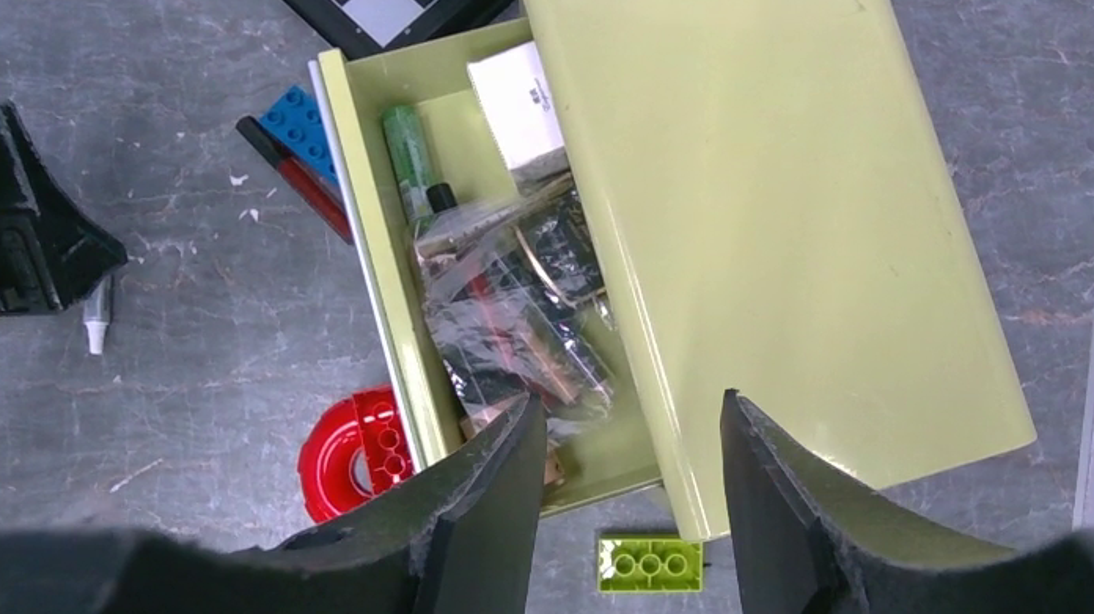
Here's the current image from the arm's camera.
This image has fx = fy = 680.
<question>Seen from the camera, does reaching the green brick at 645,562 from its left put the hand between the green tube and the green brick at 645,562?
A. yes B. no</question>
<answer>A</answer>
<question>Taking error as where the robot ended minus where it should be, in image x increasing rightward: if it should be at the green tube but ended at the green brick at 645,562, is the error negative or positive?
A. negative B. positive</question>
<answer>B</answer>
